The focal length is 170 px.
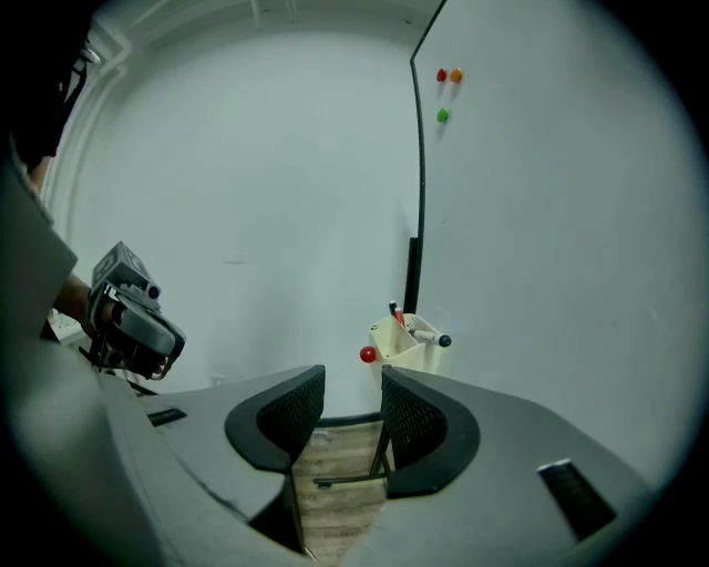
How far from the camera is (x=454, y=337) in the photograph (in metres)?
0.223

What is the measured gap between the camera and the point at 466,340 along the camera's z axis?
19.8 centimetres

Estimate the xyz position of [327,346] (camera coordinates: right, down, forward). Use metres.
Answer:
(-0.142, 0.317, 0.798)

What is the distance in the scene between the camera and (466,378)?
186 mm

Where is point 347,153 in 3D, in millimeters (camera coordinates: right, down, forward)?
(-40, -602, 668)

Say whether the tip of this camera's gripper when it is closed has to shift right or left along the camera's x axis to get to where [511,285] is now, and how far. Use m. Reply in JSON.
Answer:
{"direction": "right", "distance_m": 0.169}

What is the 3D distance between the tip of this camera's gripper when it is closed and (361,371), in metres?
0.868

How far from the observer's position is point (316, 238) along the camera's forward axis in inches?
28.06

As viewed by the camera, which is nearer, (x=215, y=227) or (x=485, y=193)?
(x=485, y=193)

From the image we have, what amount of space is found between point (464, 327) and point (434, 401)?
19.3 centimetres

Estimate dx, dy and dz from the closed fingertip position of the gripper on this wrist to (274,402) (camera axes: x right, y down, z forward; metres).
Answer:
(-0.025, -0.006, -0.053)

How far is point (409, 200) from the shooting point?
0.749 meters

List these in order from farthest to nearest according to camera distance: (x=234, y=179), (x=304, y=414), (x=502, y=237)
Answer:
(x=234, y=179), (x=502, y=237), (x=304, y=414)

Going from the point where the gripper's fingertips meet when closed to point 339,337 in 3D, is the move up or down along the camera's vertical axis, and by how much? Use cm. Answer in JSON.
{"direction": "down", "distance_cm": 21.7}

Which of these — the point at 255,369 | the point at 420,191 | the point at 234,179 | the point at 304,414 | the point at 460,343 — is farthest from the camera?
the point at 255,369

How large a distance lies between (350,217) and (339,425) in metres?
1.207

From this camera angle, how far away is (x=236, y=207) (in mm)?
630

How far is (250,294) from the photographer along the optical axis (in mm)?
701

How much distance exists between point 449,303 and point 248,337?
86.5 cm

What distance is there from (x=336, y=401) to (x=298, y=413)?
1023 millimetres

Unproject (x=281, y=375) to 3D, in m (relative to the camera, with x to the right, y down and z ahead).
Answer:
(-0.040, 0.050, 0.079)

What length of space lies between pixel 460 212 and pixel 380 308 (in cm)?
64.3

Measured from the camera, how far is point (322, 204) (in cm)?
69.3

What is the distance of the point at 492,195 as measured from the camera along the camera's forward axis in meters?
0.153

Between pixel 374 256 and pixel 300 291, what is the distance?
37.6 centimetres

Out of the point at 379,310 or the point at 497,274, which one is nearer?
the point at 497,274
